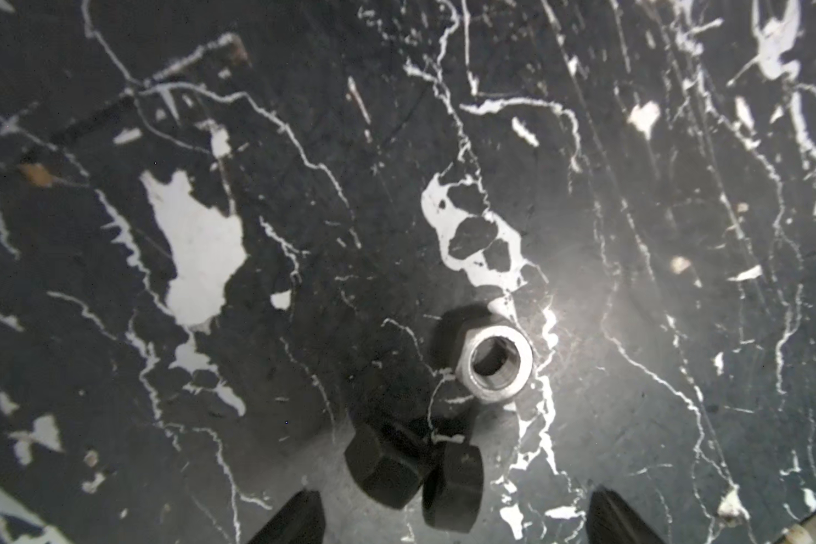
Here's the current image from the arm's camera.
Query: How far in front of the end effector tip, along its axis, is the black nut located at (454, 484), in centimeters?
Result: About 1.0 cm.
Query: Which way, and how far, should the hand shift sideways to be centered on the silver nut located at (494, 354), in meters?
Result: Right 0.012 m.
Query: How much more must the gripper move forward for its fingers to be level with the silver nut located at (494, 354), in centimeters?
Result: About 4.3 cm.
